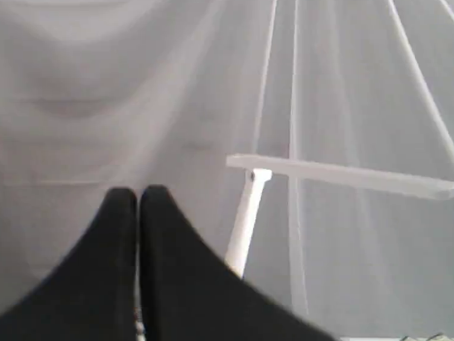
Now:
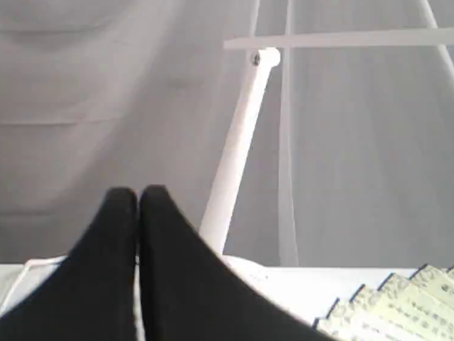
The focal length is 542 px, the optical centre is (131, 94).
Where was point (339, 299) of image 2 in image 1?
out of view
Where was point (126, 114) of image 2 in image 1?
[150, 175]
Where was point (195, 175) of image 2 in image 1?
[213, 231]
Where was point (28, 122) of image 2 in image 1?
[61, 183]
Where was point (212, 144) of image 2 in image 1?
[229, 202]
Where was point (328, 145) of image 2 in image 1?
[333, 206]
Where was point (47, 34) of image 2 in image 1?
[77, 103]
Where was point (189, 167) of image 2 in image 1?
[208, 223]
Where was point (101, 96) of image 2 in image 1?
[127, 159]
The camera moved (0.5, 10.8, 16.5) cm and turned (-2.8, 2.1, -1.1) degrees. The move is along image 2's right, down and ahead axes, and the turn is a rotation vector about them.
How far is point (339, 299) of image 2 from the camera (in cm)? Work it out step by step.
Match in image 1: out of view, so can't triangulate
Depth by eye ≈ 68.2 cm
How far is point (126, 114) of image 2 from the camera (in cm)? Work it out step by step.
Match in image 1: (150, 175)
Lens distortion: small
With the camera's turn undone = (150, 175) rotated by (2.8, -2.1, 1.1) degrees = (129, 148)
Disparity in y = 148 - 114 = 34 px
Pixels from centre = 148 - 94 = 54 px
Depth = (focal length · move down - pixels from centre · move ahead) / disparity = (542 · 10.8 - 54 · 16.5) / 34 = (5853.6 - 891) / 34 = 4962.6 / 34 = 146.0 cm
